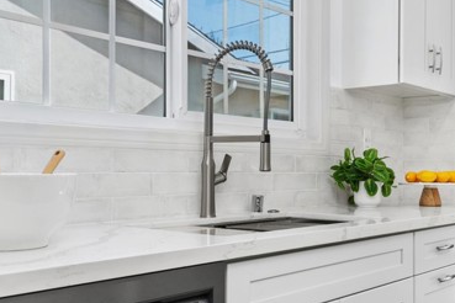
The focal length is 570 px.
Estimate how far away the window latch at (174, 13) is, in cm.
202.1
